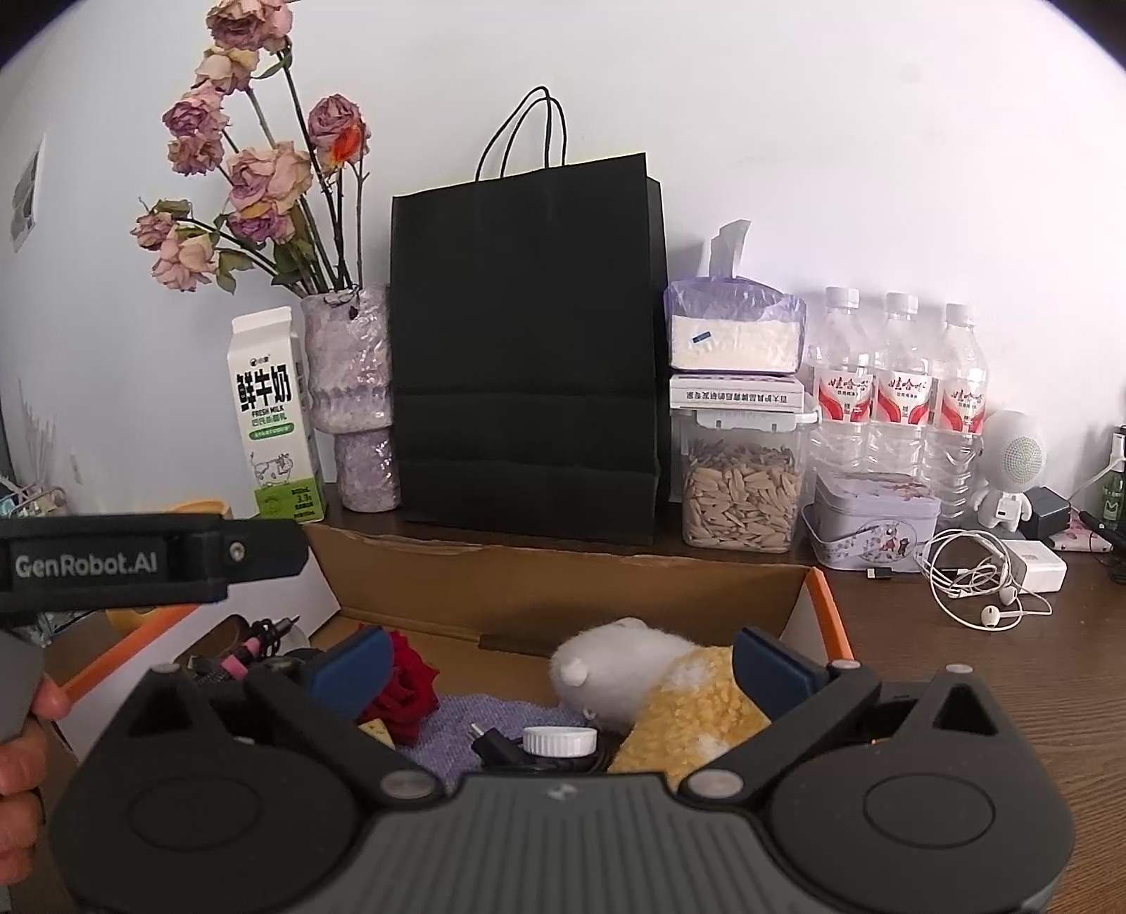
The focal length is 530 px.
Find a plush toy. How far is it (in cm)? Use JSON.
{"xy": [604, 674], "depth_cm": 22.4}
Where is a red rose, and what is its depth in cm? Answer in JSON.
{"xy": [408, 699], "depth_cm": 22.3}
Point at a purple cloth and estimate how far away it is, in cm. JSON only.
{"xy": [443, 750], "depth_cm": 21.3}
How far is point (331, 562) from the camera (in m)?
0.334
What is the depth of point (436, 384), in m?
0.465
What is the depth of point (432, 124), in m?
0.463
